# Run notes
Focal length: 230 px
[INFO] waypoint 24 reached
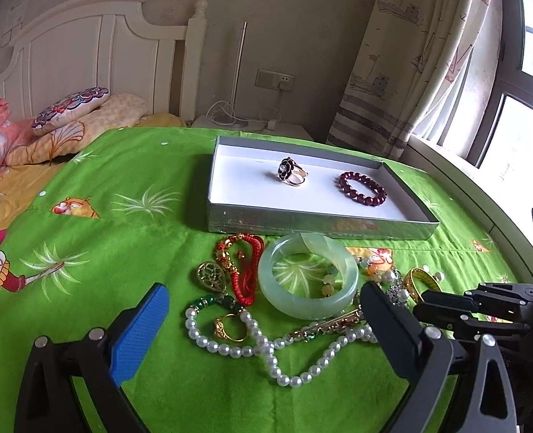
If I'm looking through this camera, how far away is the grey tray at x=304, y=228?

Approx. 0.213 m.

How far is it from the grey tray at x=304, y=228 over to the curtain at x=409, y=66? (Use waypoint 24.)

Approx. 0.792 m.

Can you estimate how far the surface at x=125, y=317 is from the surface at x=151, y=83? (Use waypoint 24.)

Approx. 1.088 m.

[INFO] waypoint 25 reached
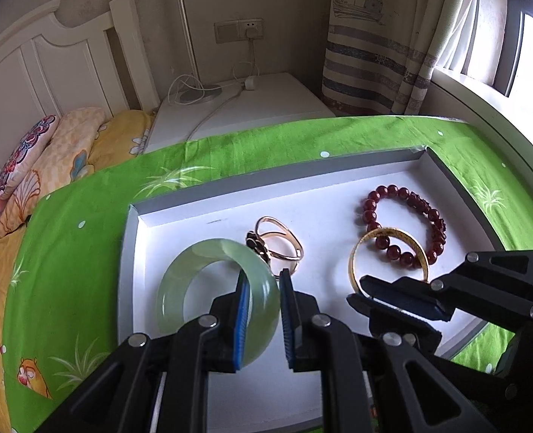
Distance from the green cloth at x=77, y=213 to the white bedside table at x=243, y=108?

Approx. 0.528 m.

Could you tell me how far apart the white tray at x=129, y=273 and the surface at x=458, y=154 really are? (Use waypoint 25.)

Approx. 0.404 m.

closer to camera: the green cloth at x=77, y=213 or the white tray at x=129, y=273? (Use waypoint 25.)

The white tray.

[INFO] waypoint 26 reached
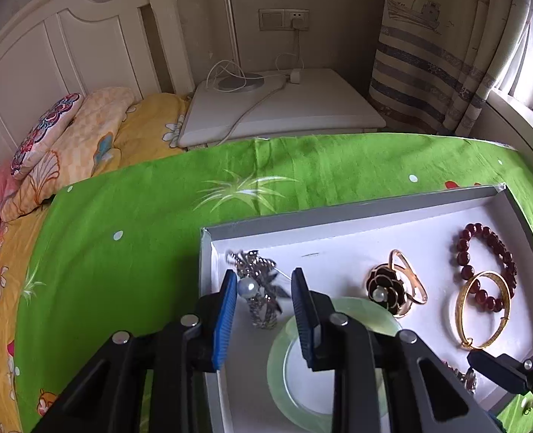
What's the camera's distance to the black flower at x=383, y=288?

Approx. 0.112 m.

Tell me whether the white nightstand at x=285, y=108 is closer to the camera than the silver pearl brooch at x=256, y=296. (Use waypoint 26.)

No.

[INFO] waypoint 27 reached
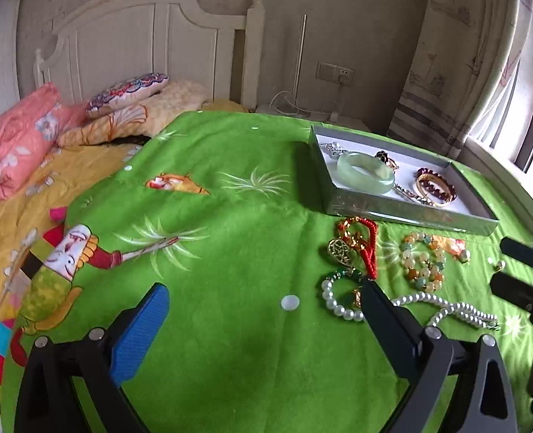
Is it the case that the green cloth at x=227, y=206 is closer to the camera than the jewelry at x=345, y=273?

No.

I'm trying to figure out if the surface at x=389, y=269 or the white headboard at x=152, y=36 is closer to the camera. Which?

The surface at x=389, y=269.

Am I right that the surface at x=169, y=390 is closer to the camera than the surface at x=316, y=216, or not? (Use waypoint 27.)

Yes.

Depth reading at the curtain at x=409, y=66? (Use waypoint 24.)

Approx. 0.568 m.

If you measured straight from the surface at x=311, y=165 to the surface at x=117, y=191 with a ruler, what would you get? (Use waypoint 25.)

Approx. 0.206 m.

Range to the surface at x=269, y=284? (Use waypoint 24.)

Approx. 0.153 m.

